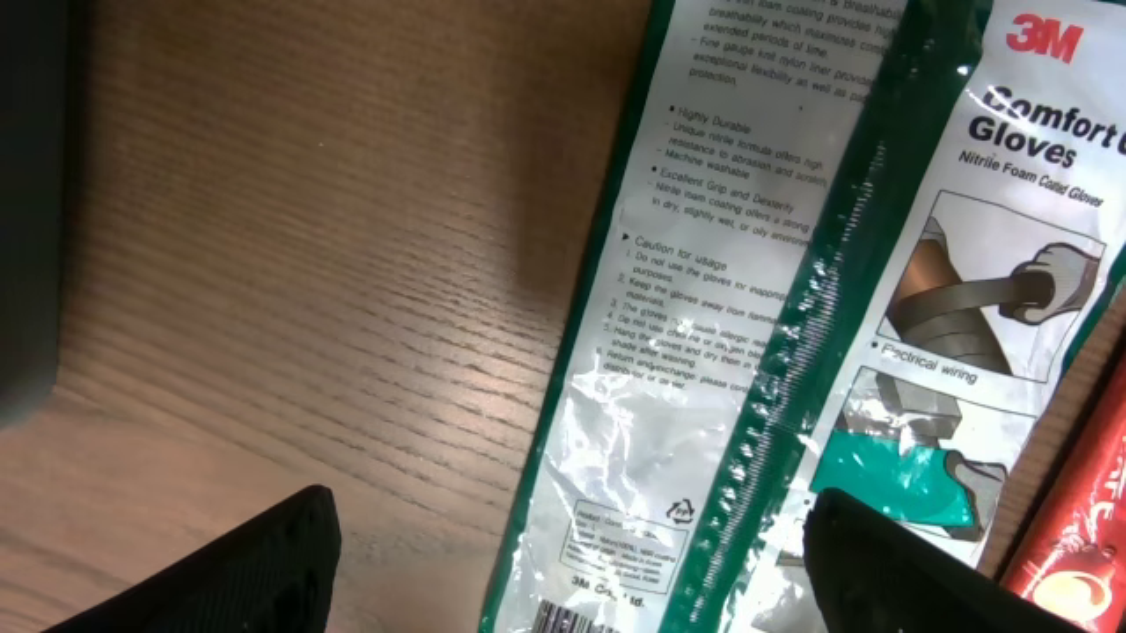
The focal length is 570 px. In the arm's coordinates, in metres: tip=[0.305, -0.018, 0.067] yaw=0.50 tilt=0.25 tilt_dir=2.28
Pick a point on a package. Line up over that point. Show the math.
Package: at (799, 359)
Where the gripper would land: (577, 383)
Error right in the picture ~ 0.060 m
Error up in the picture ~ 0.010 m
Picture right, in the arm's axes = (cos(yaw), sin(yaw)) = (cos(0.50), sin(0.50)) = (0.878, 0.479)
Picture up, in the arm's axes = (-sin(yaw), cos(yaw)) = (-0.479, 0.878)
Move = error right * picture right + error up * picture up = 0.060 * (0.878, 0.479) + 0.010 * (-0.479, 0.878) = (0.048, 0.038) m
Goal = tip + move = (0.305, -0.018) + (0.048, 0.038) = (0.353, 0.020) m
Distance to move = sqrt(0.048**2 + 0.038**2) = 0.061 m
Lined up to begin with (within 0.02 m)? 0.061 >= 0.02, so no
